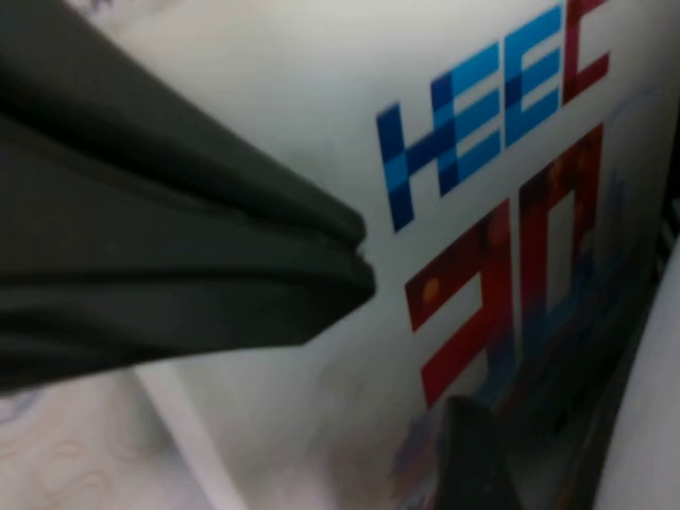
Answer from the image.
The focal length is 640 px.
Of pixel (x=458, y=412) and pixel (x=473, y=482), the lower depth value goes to pixel (x=473, y=482).
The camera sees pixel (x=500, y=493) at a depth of 8.1 centimeters.
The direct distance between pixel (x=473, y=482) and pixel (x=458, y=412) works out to 2.2 centimeters.
